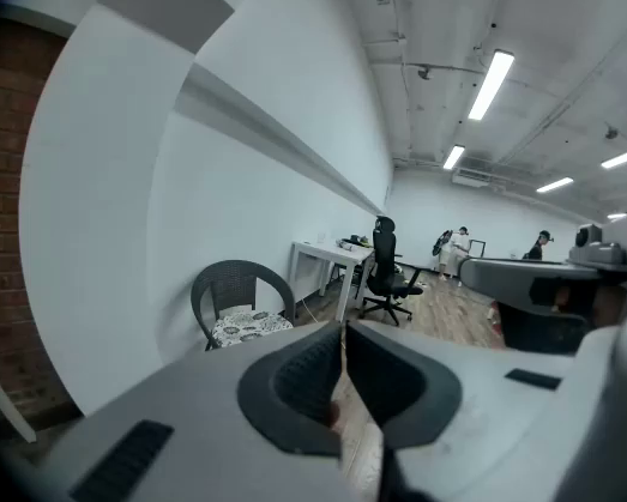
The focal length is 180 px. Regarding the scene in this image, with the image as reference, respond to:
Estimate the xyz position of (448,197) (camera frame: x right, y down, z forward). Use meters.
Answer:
(3.917, -1.518, 4.213)

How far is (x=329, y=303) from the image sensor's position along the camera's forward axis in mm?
2228

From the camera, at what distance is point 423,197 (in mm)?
4545

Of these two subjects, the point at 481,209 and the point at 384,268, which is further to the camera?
the point at 481,209

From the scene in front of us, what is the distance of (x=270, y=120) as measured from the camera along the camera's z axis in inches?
33.74

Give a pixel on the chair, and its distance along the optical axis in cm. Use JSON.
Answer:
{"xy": [229, 286], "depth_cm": 102.7}

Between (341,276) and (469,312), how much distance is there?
2.277 metres

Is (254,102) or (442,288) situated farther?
(442,288)

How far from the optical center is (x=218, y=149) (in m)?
0.803

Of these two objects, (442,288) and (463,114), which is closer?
(463,114)

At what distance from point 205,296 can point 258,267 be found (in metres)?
0.353

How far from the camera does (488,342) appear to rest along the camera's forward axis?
147.2 cm

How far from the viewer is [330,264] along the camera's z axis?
2.413m

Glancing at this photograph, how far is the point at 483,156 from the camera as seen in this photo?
115.12 inches

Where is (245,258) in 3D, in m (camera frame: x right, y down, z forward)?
(-0.453, 0.052, 1.190)

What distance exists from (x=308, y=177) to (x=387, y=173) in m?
3.379

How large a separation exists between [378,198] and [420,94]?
2.194m

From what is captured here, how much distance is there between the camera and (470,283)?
107 millimetres
